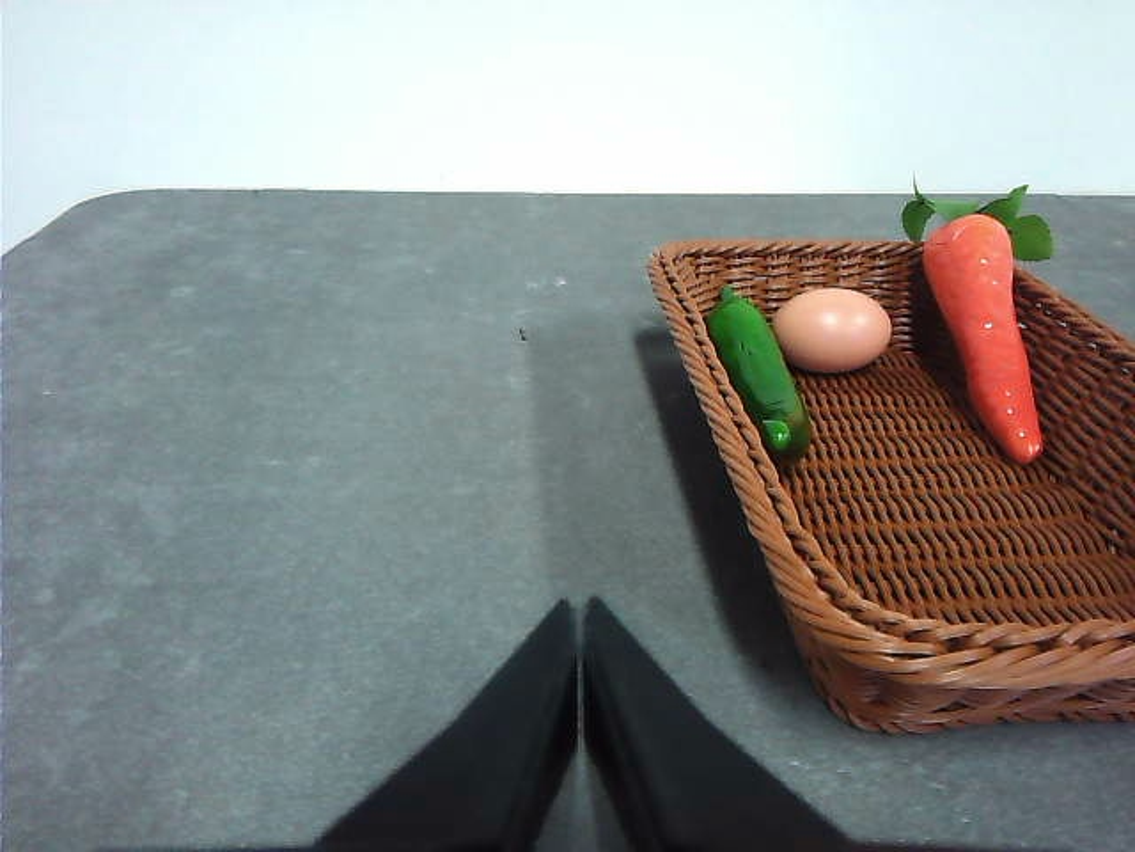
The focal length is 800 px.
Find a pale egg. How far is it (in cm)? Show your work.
Location: (832, 327)
Endpoints: (832, 288), (832, 373)
Size in pixels = 373 - 288 = 85 px
Actual size: about 4.7 cm
Distance = focal length * actual size / size in pixels = 800 * 4.7 / 85 = 44.2 cm
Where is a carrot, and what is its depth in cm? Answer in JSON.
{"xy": [985, 327], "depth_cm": 40.4}
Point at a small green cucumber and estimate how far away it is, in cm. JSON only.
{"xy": [758, 368], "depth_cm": 37.2}
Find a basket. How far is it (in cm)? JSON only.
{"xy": [923, 588], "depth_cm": 30.8}
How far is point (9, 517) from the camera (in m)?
0.341
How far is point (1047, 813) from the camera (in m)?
0.238
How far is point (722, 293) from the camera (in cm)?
45.4
